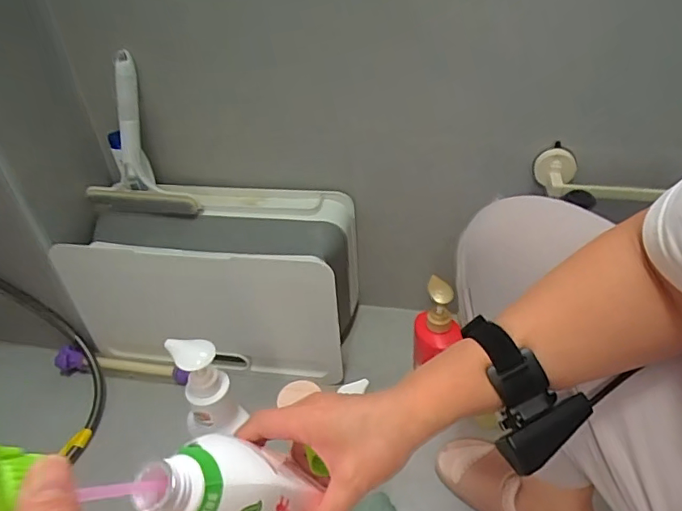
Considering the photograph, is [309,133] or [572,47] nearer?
[572,47]

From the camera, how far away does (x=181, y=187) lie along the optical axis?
0.927 m

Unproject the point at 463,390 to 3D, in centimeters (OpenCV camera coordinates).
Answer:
(8.3, 9.2, 34.3)

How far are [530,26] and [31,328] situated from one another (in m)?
1.042

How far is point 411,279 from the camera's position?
1.023m

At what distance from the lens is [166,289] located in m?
0.842

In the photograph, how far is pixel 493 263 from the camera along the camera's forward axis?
48.3cm

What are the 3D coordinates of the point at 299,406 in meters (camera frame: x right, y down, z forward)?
(-0.029, 0.105, 0.351)

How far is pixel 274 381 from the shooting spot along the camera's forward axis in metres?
0.914

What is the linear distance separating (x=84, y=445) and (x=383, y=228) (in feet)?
2.071

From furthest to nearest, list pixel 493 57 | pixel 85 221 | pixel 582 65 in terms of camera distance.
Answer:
pixel 85 221 → pixel 582 65 → pixel 493 57

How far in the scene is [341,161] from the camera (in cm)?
80.3

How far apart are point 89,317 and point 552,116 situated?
87.9 cm

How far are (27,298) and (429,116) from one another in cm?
79.9

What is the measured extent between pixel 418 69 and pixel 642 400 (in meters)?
0.409

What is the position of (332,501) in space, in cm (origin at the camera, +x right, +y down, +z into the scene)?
(-0.6, 15.8, 32.3)

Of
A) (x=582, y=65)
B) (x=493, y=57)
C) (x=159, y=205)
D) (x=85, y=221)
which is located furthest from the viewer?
(x=85, y=221)

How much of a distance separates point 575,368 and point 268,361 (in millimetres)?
631

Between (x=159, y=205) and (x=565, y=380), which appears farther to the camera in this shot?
(x=159, y=205)

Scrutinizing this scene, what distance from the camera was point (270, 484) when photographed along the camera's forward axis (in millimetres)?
287

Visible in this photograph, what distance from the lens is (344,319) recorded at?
927mm

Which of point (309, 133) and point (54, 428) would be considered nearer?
point (309, 133)

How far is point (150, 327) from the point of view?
0.916 metres
